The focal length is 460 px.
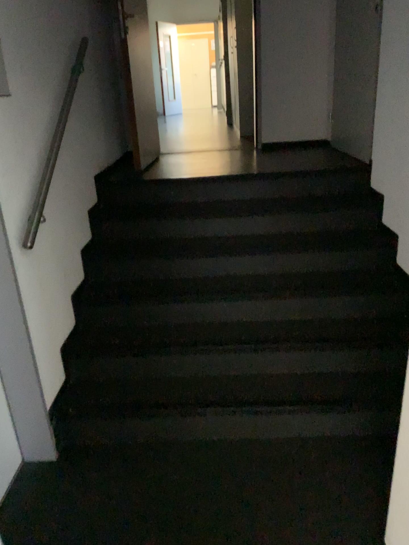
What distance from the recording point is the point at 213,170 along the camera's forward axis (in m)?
3.41

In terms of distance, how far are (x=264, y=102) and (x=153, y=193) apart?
63.4 inches

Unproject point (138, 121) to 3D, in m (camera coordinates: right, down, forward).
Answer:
(-0.53, -1.19, 3.74)

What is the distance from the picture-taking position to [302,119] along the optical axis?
4.11 meters

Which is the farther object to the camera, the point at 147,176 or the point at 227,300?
the point at 147,176

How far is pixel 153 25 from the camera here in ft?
12.5

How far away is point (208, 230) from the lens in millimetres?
2891

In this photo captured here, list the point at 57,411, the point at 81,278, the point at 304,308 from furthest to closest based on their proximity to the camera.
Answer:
the point at 81,278 > the point at 304,308 > the point at 57,411

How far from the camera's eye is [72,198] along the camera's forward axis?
2623 mm

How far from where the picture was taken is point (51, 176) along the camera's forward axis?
7.39 ft

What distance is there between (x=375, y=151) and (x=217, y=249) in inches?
44.5

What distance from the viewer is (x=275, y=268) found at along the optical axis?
8.83ft

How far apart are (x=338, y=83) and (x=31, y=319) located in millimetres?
2875

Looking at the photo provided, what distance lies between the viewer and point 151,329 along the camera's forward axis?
2480mm

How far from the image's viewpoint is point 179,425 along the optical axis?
7.20ft

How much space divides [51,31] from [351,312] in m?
2.16

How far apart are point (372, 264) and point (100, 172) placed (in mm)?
1962

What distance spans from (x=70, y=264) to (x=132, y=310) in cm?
43

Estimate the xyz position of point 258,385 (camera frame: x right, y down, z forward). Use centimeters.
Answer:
(27, 58, 224)

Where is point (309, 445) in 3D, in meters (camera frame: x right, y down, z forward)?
(0.49, 0.83, 2.11)

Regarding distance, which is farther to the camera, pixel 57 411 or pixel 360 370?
pixel 360 370

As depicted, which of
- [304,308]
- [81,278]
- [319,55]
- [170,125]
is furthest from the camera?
[170,125]

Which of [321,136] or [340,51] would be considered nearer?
[340,51]
